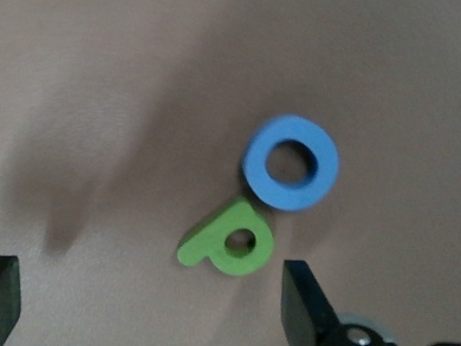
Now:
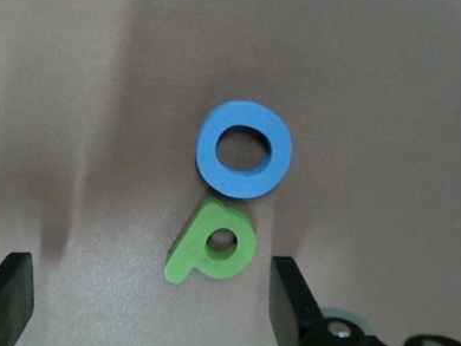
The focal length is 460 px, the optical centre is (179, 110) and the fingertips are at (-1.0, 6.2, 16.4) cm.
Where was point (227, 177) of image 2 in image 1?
[268, 184]
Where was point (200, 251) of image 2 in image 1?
[217, 243]
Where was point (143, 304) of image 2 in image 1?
[150, 280]
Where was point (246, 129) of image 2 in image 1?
[296, 144]
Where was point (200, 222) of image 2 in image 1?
[224, 218]
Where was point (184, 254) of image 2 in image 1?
[201, 242]
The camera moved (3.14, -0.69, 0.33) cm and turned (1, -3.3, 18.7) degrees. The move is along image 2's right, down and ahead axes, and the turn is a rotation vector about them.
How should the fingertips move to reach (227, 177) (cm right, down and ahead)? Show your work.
In image 1: (268, 184)
Lens distortion: small
Corrected for the turn = (268, 184) rotated by (-1, 3.3, -18.7) degrees = (316, 156)
Disparity in x = 316 - 227 = 89 px
Pixels from centre = 316 - 179 = 137 px
Depth = (focal length × move right - pixels from centre × move ahead) / disparity = (460 × 3.14 - 137 × 0.33) / 89 = (1444.4 - 45.21) / 89 = 1399.19 / 89 = 15.7 cm
Right of the camera = (x - centre x) × depth / focal length = (227 - 179) × 15.7 / 460 = 1.6 cm
Down from the camera = (y - centre y) × depth / focal length = (177 - 110) × 15.7 / 460 = 2.3 cm
Offset = (right, down, depth) - fingertips = (1.6, 2.3, 15.7) - (-1.0, 6.2, 16.4) = (2.6, -3.9, -0.7) cm
Is that point where the fingertips would close? no
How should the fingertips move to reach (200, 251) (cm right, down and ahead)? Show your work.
In image 1: (217, 243)
Lens distortion: small
Corrected for the turn = (217, 243) rotated by (-1, 3.3, -18.7) degrees = (286, 229)
Disparity in x = 286 - 200 = 86 px
Pixels from centre = 286 - 179 = 107 px
Depth = (focal length × move right - pixels from centre × move ahead) / disparity = (460 × 3.14 - 107 × 0.33) / 86 = (1444.4 - 35.31) / 86 = 1409.09 / 86 = 16.4 cm
Right of the camera = (x - centre x) × depth / focal length = (200 - 179) × 16.4 / 460 = 0.7 cm
Down from the camera = (y - centre y) × depth / focal length = (251 - 110) × 16.4 / 460 = 5.0 cm
Offset = (right, down, depth) - fingertips = (0.7, 5.0, 16.4) - (-1.0, 6.2, 16.4) = (1.7, -1.2, 0.0) cm
Is that point where the fingertips would close? maybe
